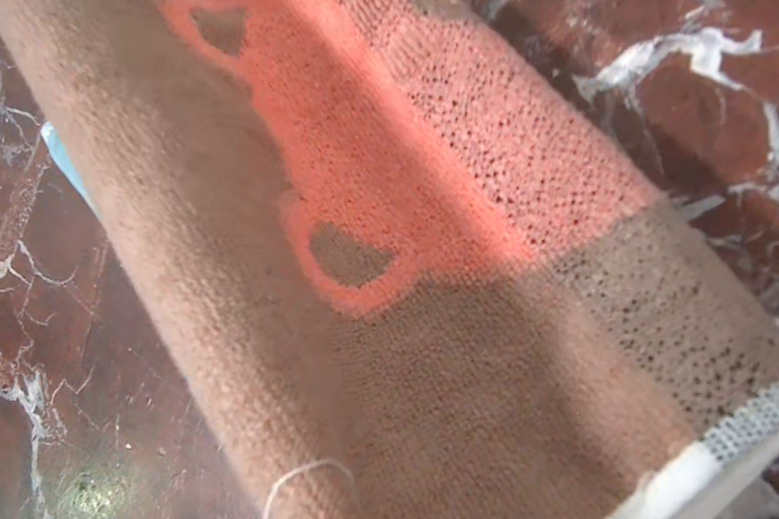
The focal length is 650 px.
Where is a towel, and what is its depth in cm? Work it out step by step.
Location: (492, 378)
Edge pixels: (173, 358), (504, 43)
Size in the image = √((504 − 173)² + (358 − 43)²) = 457 px
Real size ≈ 10.7 cm
Distance = focal length × real size / size in the image = 650 × 10.7 / 457 = 15.2 cm
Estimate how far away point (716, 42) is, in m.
0.155
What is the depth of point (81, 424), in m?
0.254
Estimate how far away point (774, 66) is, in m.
0.148
